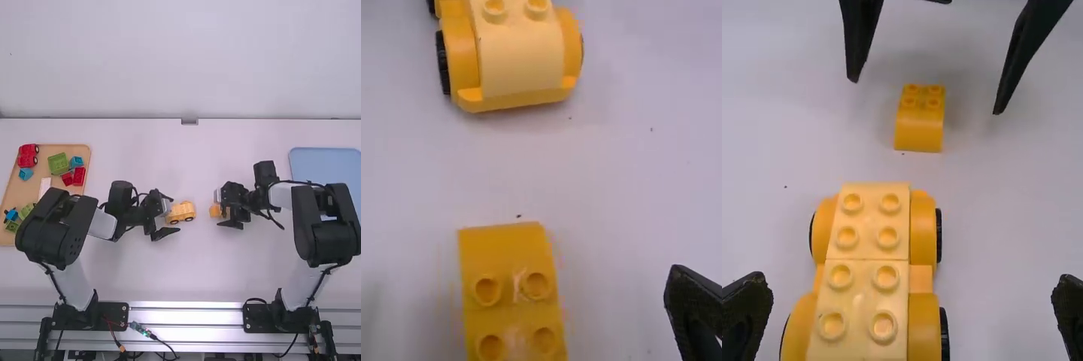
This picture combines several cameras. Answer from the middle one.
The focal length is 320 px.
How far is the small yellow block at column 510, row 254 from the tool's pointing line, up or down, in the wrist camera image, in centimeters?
Up: 0.2cm

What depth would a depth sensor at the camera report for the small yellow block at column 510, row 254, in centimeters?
10.4cm

